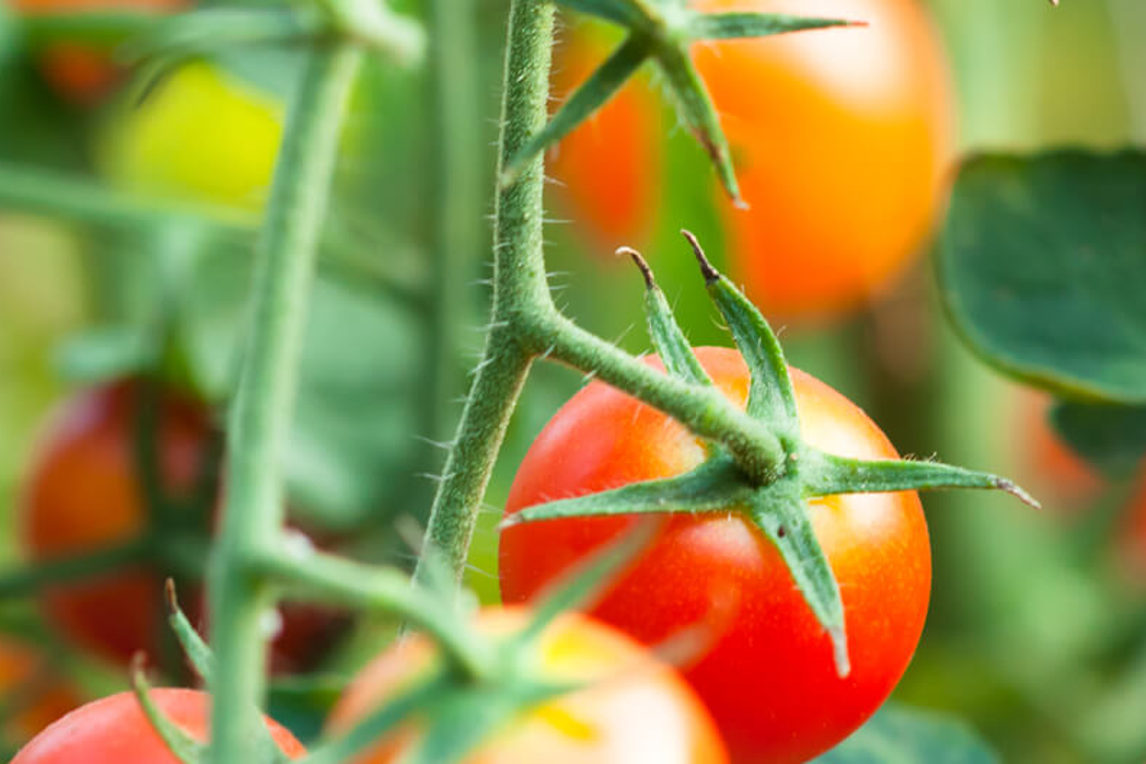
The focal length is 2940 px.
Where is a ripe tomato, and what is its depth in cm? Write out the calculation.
Location: (734, 567)
Edge pixels: (533, 437), (896, 676)
Size in pixels = sqrt((896 - 533)^2 + (676 - 437)^2) = 435 px
True size ≈ 3.3 cm
Distance from the camera = focal length * true size / size in pixels = 2940 * 3.3 / 435 = 22.3 cm
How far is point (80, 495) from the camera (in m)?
0.389
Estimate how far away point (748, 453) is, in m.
0.216
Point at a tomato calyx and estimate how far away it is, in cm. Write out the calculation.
Location: (750, 486)
Edge pixels: (625, 252), (1035, 505)
Size in pixels = sqrt((1035 - 625)^2 + (505 - 252)^2) = 482 px
True size ≈ 3.6 cm
Distance from the camera = focal length * true size / size in pixels = 2940 * 3.6 / 482 = 22.0 cm
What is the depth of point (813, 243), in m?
0.434
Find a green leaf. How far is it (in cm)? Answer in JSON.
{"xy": [1103, 274], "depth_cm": 32.1}
